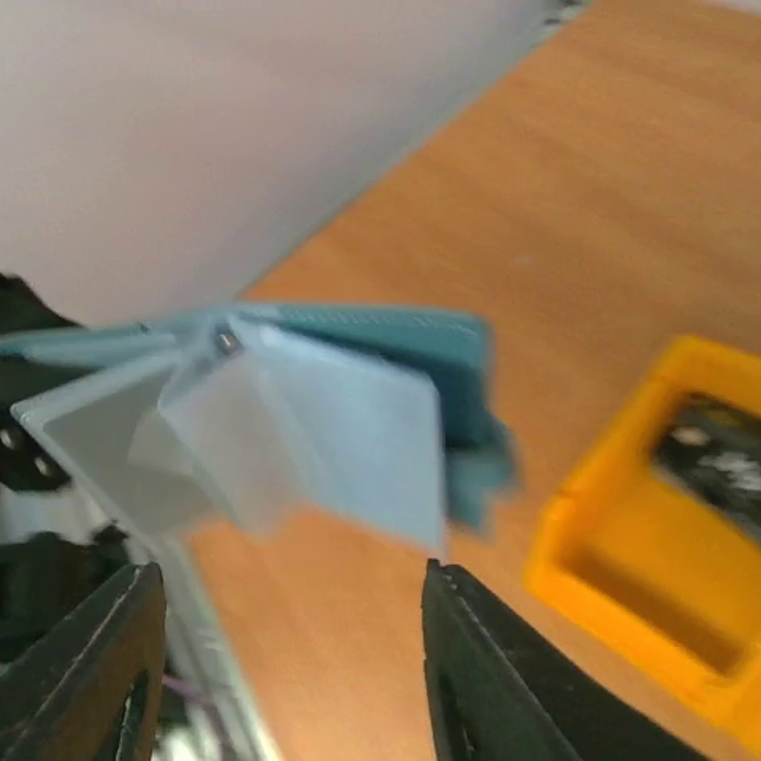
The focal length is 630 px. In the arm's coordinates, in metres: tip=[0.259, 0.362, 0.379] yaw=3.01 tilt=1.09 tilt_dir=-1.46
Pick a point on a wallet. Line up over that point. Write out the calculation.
Wallet: pixel (249, 413)
Spot straight below the gripper: (552, 736)
Offset right in the picture: about -0.039 m
Offset up in the picture: about 0.069 m
Picture right, in the arm's axes = (cos(yaw), sin(yaw)) = (cos(3.01), sin(3.01)) = (-0.991, 0.131)
Picture up, in the arm's axes = (-sin(yaw), cos(yaw)) = (-0.131, -0.991)
Move = offset right * picture right + offset up * picture up = -0.039 * (-0.991, 0.131) + 0.069 * (-0.131, -0.991) = (0.030, -0.073) m
Target = tip + move = (0.259, 0.362) + (0.030, -0.073) = (0.289, 0.289) m
Distance to move = sqrt(0.030^2 + (-0.073)^2) = 0.079 m
Lined up before moving (within 0.02 m)? 0.079 >= 0.02, so no
